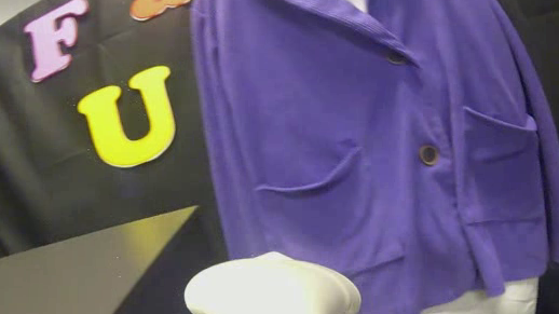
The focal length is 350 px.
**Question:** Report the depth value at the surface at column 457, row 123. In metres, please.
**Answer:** ~0.341 m

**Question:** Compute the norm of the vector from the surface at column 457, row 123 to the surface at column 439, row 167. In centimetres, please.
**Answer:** ~5.8 cm

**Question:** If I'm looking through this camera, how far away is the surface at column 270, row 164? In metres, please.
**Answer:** ~0.404 m

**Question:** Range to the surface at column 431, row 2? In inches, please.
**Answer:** ~14.0 in

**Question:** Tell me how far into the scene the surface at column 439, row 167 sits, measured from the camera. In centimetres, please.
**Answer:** ~35.1 cm

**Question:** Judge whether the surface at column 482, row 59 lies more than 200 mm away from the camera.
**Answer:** yes

